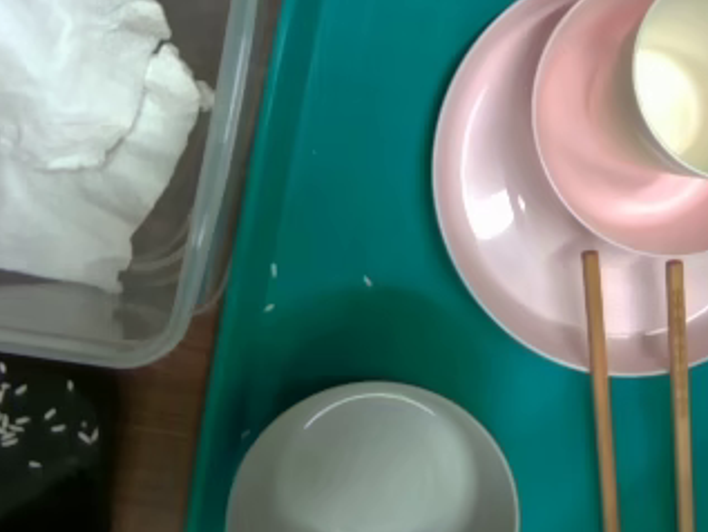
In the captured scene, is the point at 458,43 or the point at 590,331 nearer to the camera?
the point at 590,331

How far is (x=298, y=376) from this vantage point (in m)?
0.346

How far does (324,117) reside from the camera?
334 millimetres

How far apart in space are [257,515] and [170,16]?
222mm

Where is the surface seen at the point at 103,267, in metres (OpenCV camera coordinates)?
(-0.101, 0.000, 0.317)

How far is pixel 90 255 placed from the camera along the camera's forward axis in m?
0.318

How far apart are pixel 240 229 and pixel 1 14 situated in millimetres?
121

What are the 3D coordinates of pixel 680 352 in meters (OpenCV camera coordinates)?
(0.145, 0.039, 0.307)

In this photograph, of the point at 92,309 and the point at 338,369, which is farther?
the point at 338,369

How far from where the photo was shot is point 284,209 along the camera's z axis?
338mm

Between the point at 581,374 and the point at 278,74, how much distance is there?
0.198 meters

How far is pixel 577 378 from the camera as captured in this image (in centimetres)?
34.1

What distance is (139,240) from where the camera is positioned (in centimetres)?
32.9

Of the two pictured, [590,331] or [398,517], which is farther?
[398,517]

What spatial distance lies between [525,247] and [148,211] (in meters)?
0.168

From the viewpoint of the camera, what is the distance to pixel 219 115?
240 mm

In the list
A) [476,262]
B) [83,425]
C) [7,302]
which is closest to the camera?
[7,302]

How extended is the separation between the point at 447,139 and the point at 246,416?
0.157m

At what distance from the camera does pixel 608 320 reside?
0.334 m

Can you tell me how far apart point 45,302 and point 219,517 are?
0.404ft

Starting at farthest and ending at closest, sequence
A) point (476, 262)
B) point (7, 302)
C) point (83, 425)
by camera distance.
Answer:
point (83, 425)
point (476, 262)
point (7, 302)

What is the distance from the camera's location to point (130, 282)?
1.077 feet

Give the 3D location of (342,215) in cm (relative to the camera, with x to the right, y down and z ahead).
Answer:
(-0.4, -2.3, 33.8)
